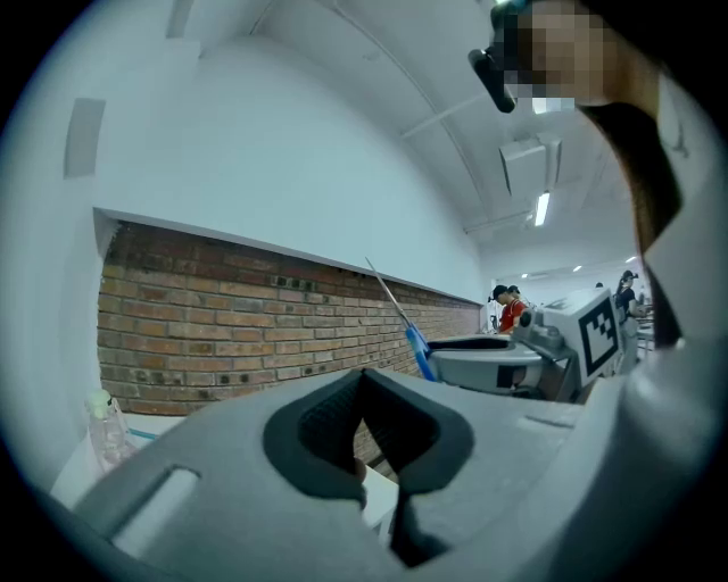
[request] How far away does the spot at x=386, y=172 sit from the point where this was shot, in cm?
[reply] 119.6
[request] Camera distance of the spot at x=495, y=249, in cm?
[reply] 371.4
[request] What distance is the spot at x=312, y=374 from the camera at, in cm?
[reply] 77.7
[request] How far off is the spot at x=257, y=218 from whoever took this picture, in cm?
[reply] 53.8
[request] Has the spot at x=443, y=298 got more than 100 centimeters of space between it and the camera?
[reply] Yes.
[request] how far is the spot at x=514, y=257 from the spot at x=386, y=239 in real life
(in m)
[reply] 4.271
